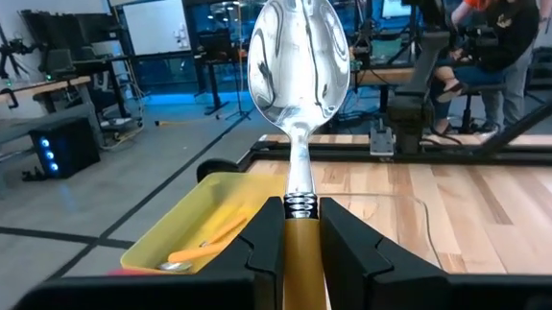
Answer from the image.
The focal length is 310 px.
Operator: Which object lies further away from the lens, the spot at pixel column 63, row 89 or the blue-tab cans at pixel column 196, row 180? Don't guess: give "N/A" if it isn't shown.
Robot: N/A
